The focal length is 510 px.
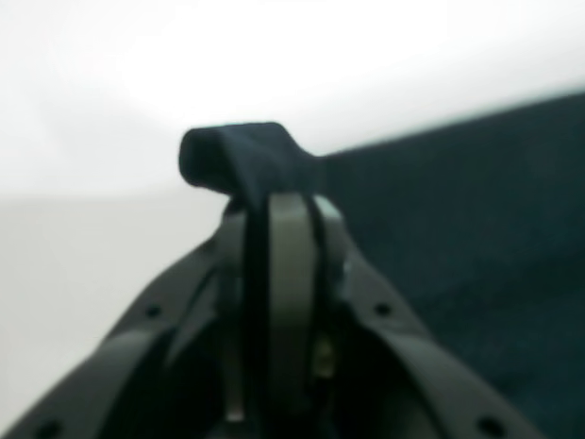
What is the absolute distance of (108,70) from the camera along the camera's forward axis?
235 mm

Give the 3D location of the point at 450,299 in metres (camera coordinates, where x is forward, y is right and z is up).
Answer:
(0.178, 0.055, -0.028)

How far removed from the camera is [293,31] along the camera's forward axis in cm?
23.3

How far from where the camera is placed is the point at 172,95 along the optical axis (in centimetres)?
22.9

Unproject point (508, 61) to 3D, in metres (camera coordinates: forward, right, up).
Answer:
(0.221, 0.089, 0.065)

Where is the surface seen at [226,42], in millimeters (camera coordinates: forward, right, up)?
(234, -29, 78)

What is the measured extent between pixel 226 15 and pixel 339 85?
0.203ft

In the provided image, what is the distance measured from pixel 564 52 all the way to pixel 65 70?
0.709 ft

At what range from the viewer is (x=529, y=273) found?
0.182 m

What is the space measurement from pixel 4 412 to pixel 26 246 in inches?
2.72

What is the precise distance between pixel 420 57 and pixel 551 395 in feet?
0.467

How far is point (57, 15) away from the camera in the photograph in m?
0.245

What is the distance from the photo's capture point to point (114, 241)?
0.704 feet

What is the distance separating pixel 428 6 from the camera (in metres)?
0.231

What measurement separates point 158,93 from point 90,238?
7.0cm

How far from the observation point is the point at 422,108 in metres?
0.218

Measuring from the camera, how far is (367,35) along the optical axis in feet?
0.753

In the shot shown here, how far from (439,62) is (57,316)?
0.631 feet
